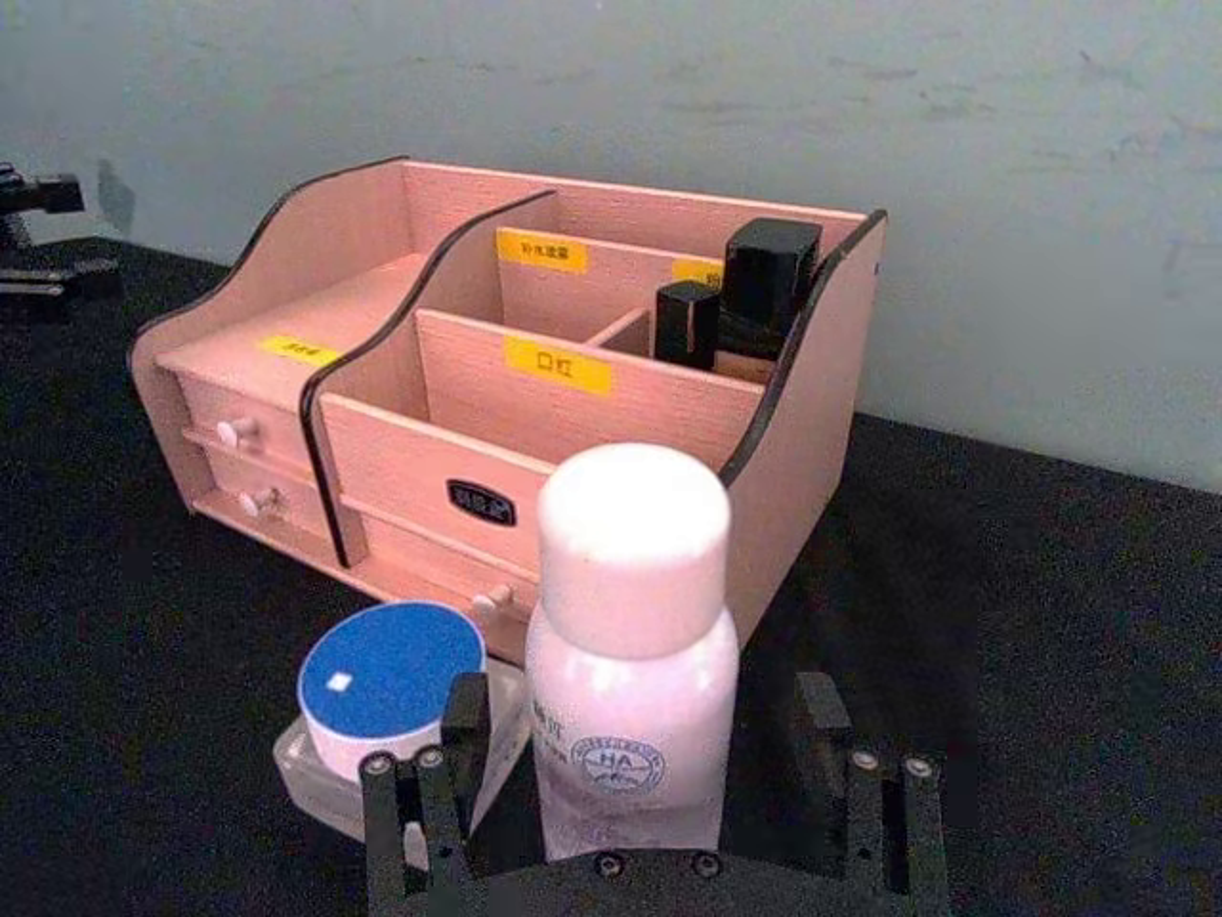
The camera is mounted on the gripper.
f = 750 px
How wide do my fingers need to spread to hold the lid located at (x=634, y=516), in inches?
1.2 inches
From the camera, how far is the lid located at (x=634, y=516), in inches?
4.9 inches
